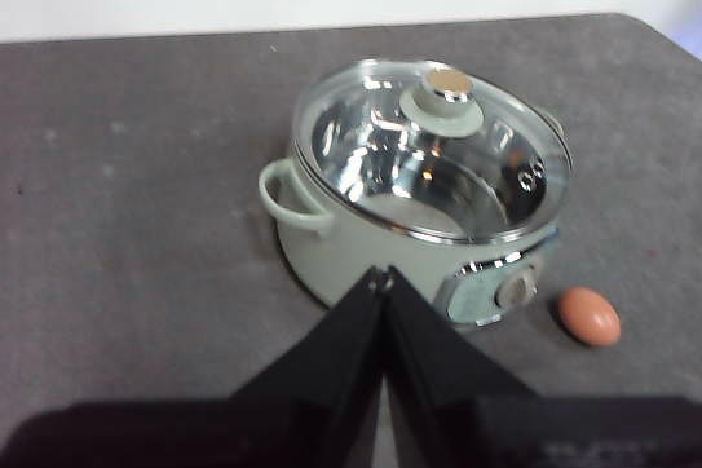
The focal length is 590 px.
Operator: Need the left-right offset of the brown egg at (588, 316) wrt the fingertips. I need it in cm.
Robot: The side-to-side move that centers the gripper on the brown egg at (588, 316) is 18.2 cm right.
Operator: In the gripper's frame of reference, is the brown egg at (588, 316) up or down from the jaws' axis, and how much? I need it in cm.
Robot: The TCP, moving up or down in the gripper's frame to center on the brown egg at (588, 316), needs to go 23.1 cm down.
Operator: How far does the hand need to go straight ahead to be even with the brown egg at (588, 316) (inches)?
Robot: The fingertips would draw even with the brown egg at (588, 316) after a forward move of 12.7 in.
